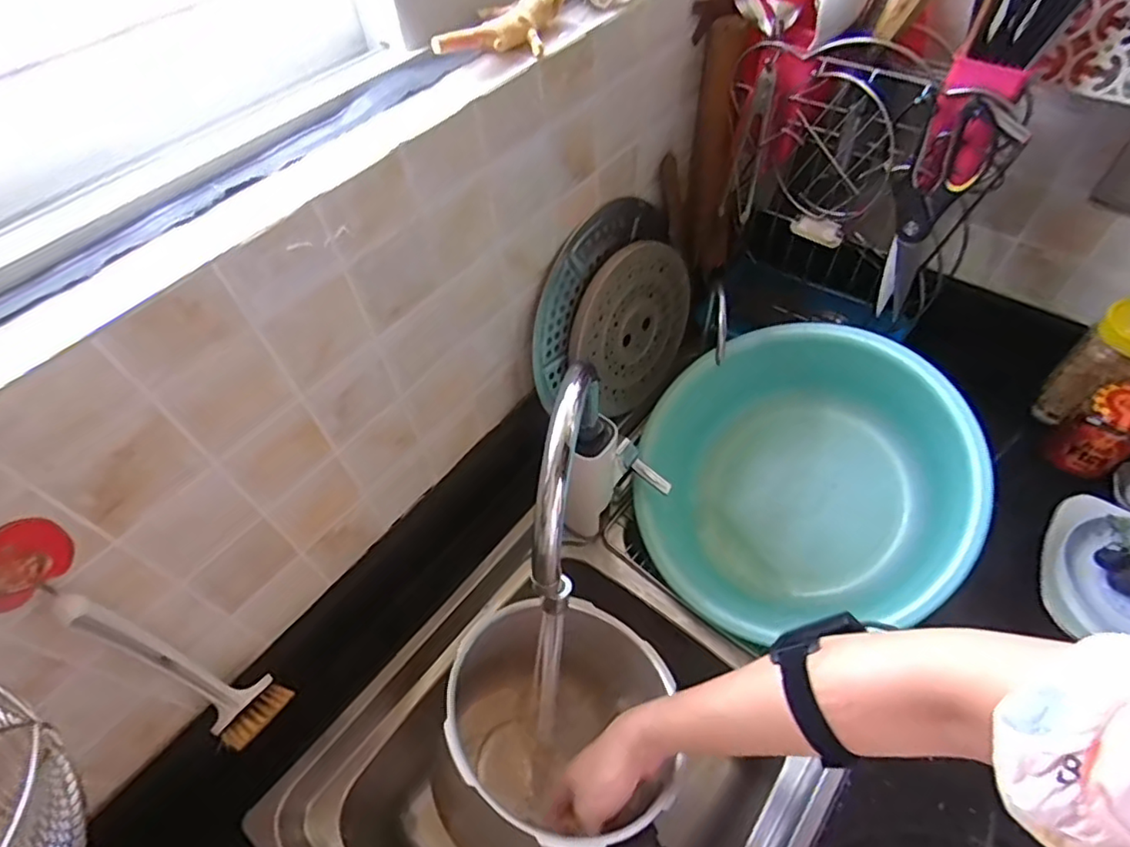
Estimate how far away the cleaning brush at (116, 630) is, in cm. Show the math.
Edges: (63, 592), (253, 739)
Real span across the view ≈ 17.5 cm
Span in pixels = √((253 - 63)² + (739 - 592)²) = 240 px
Focal length ≈ 600 px
Distance from the camera = focal length · real span / span in pixels = 600 · 17.5 / 240 = 43.8 cm
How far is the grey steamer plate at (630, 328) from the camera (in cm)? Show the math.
Edges: (669, 245), (601, 413)
Real span across the view ≈ 23.4 cm
Span in pixels = √((669 - 601)² + (413 - 245)²) = 181 px
Distance from the camera = focal length · real span / span in pixels = 600 · 23.4 / 181 = 77.6 cm
